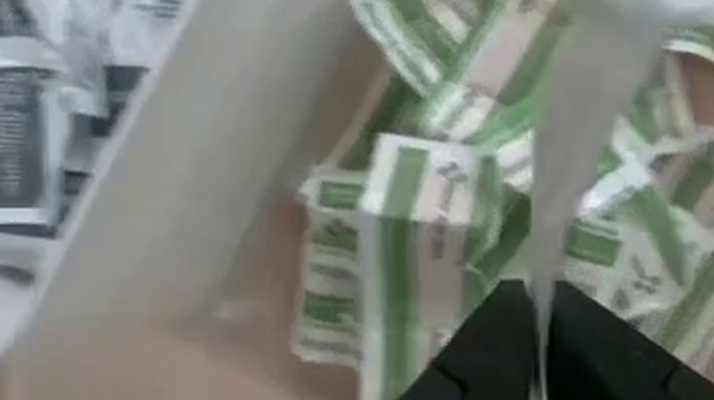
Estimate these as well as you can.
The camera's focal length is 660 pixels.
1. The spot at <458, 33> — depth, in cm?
16.4 cm.
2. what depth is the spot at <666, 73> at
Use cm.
16.1 cm.
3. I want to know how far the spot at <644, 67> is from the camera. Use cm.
15.5 cm.
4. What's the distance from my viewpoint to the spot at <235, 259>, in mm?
189 mm.
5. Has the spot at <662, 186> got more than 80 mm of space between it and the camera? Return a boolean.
True
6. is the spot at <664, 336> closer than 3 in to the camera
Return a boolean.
False
